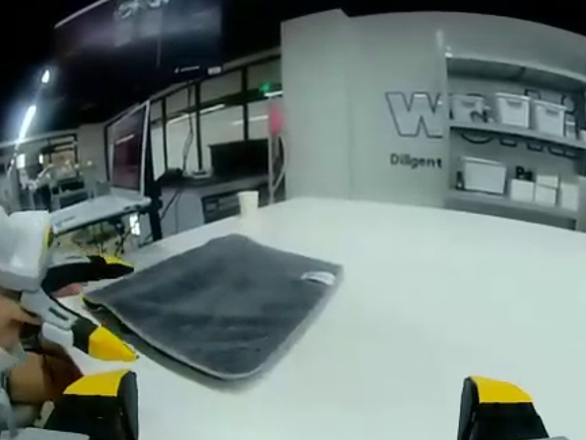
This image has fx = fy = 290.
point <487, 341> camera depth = 0.27 metres
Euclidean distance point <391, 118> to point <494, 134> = 1.05 metres
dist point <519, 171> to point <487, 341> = 2.68 metres
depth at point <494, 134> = 2.12 metres
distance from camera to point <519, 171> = 2.06 metres
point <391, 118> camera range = 2.62 metres
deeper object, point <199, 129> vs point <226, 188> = point <199, 129>
